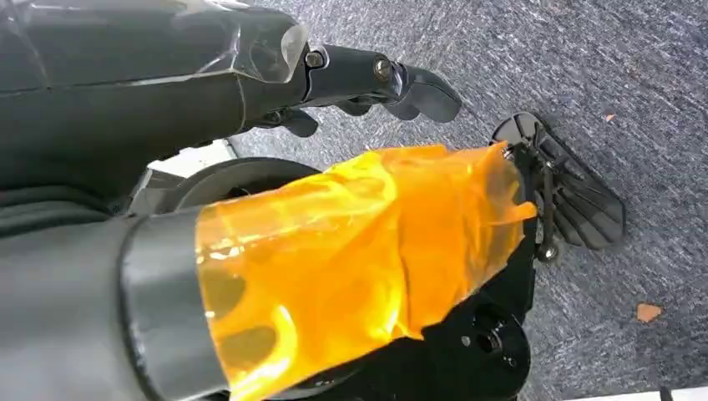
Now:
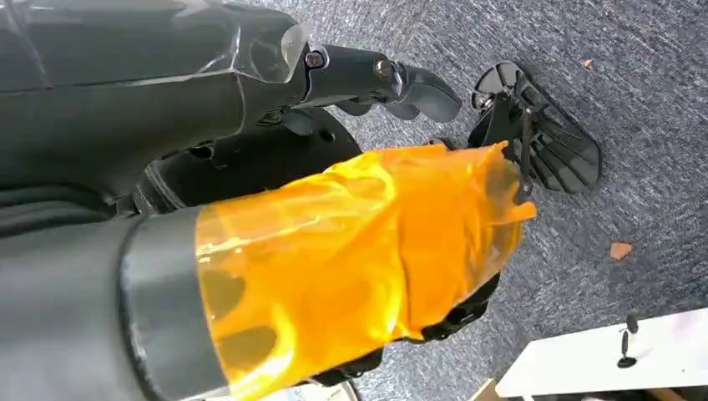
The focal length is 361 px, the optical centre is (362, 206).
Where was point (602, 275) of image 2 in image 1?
[628, 337]
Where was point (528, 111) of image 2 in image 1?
[548, 165]
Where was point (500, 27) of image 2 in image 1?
[518, 78]
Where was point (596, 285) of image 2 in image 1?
[622, 347]
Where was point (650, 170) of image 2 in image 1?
[679, 231]
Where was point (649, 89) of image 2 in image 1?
[676, 148]
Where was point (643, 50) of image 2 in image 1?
[667, 109]
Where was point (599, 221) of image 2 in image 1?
[623, 280]
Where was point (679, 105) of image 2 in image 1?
[706, 166]
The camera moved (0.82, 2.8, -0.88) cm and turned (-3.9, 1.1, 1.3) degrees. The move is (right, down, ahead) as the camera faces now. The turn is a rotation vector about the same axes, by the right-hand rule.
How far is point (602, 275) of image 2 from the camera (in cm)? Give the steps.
In image 1: (628, 337)
Lens distortion: small
With the camera's turn undone = (628, 337) rotated by (3.9, -1.1, -1.3) degrees = (615, 303)
Shift in y = 303 - 275 = 28 px
Pixels from centre = 303 - 206 = 97 px
Depth = (focal length × move down - pixels from centre × move ahead) / shift = (361 × 2.8 - 97 × (-0.88)) / 28 = (1010.8 - (-85.36)) / 28 = 1096.16 / 28 = 39.1 cm
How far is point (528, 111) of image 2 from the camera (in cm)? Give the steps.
In image 1: (548, 165)
Lens distortion: small
With the camera's turn undone = (548, 165) rotated by (3.9, -1.1, -1.3) degrees = (540, 136)
Shift in y = 136 - 111 = 25 px
Pixels from centre = 136 - 206 = -70 px
Depth = (focal length × move down - pixels from centre × move ahead) / shift = (361 × 2.8 - (-70) × (-0.88)) / 25 = (1010.8 - 61.6) / 25 = 949.2 / 25 = 38.0 cm
